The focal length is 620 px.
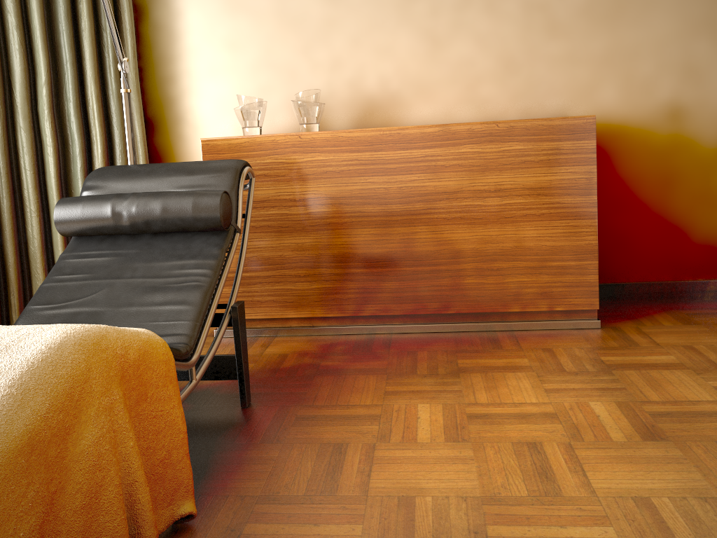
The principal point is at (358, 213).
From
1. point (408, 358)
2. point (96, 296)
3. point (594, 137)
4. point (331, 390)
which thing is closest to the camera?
point (96, 296)

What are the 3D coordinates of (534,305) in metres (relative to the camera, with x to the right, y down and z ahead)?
(0.75, 0.39, 2.63)

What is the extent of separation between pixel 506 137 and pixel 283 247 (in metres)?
1.06

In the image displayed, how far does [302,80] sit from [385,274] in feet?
3.53

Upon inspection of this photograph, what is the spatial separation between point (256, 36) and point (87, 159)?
1.00m

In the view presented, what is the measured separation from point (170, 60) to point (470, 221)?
171cm

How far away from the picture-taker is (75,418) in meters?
1.03

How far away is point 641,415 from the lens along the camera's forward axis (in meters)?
1.79

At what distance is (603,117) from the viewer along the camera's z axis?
2948mm

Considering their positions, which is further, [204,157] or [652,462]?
[204,157]

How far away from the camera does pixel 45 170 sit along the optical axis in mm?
2751

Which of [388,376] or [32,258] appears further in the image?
[32,258]

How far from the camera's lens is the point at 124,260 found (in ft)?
6.42

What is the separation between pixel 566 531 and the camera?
1.27 metres

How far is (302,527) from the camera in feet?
4.38

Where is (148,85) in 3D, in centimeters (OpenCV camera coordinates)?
(-107, -65, 315)

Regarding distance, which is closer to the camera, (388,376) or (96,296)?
(96,296)

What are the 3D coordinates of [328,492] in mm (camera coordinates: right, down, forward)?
(-71, 662, 1470)

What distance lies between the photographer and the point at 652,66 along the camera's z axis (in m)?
2.90

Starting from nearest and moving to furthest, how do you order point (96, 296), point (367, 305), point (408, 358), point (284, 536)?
point (284, 536), point (96, 296), point (408, 358), point (367, 305)

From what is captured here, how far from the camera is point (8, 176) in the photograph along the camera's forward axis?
2.65m

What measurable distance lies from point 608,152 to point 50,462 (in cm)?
270

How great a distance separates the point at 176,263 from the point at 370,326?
107cm
